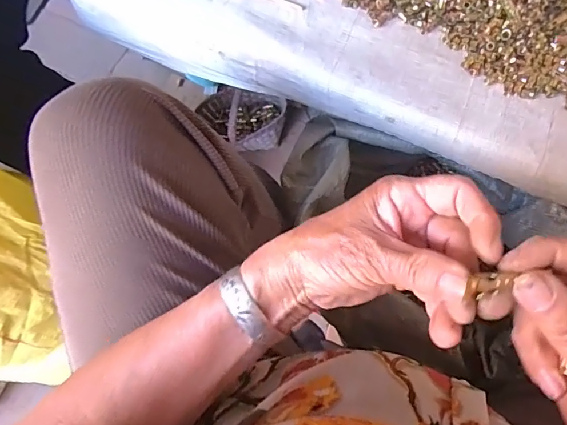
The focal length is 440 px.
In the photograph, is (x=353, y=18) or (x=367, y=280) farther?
(x=353, y=18)

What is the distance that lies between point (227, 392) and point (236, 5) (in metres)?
0.36

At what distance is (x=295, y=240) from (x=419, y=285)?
8.2 centimetres

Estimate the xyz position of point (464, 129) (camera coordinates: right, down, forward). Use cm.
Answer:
(16.7, -7.7, 38.2)

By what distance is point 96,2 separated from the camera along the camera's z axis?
20.01 inches

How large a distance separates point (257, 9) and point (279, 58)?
2.26 inches

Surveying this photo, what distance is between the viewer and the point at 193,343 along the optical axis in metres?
0.28

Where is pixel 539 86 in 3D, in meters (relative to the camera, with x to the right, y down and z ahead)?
(0.241, -0.118, 0.377)

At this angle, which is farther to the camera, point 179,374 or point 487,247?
point 179,374

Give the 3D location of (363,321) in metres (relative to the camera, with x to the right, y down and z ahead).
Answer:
(0.092, 0.119, 0.496)

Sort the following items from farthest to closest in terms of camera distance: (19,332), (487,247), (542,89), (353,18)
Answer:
1. (19,332)
2. (353,18)
3. (542,89)
4. (487,247)

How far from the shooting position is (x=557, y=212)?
0.43 meters

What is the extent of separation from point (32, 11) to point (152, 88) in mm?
824

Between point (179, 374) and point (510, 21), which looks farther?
point (510, 21)

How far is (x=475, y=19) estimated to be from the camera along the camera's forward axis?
399 mm

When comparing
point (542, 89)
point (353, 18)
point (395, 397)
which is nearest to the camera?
point (395, 397)

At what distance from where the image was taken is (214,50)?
0.46 meters

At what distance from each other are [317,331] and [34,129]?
0.35m

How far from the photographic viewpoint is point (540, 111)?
37.4 cm

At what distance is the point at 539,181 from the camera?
372 mm

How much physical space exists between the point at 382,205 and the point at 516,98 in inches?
9.00

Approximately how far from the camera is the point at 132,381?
281 millimetres

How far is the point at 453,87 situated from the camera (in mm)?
394
